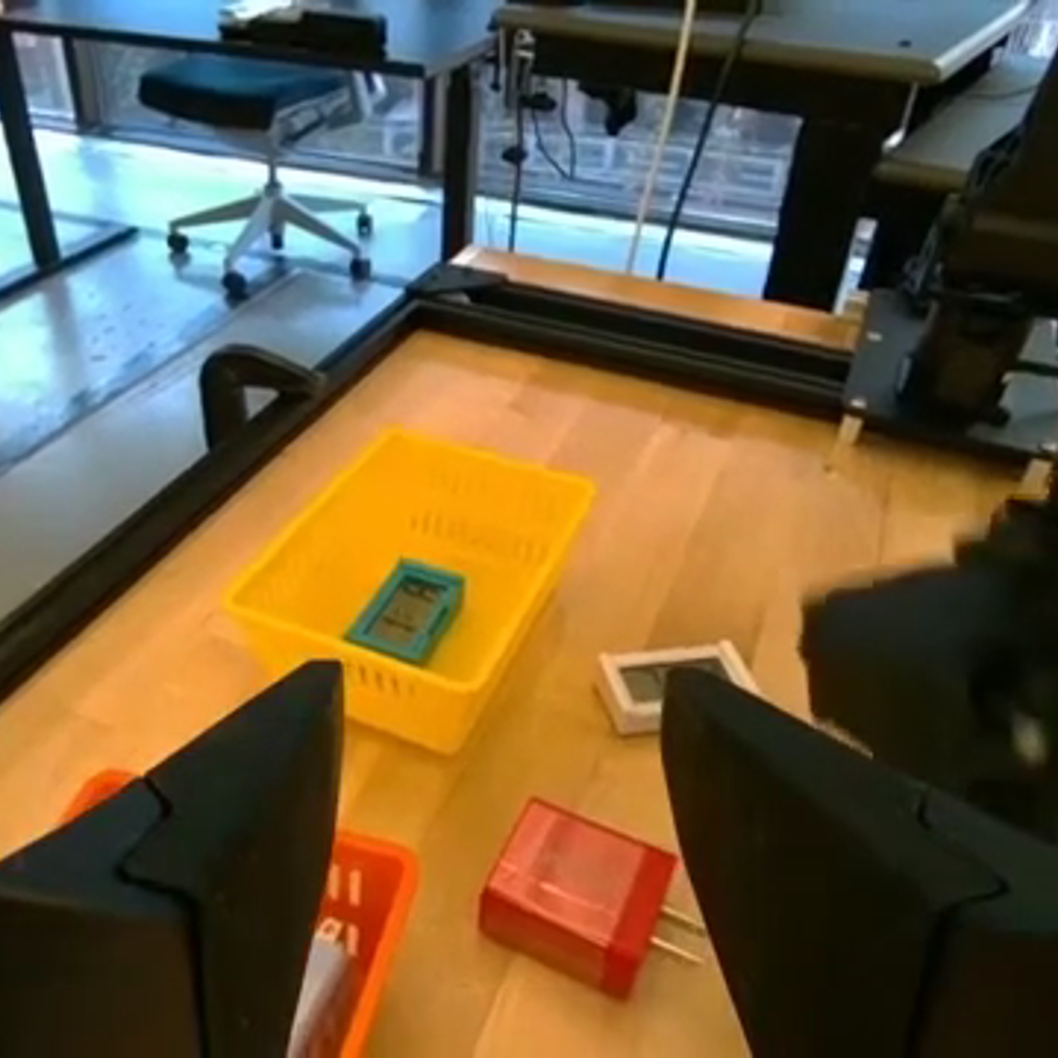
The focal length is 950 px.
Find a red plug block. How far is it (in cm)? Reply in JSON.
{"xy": [583, 880], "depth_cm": 31.9}
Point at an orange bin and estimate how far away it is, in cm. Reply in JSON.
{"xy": [374, 865], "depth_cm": 29.2}
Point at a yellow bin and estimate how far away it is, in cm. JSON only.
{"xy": [456, 509], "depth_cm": 48.7}
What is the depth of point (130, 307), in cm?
272.6
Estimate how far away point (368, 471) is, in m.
0.473
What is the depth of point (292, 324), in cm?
264.2
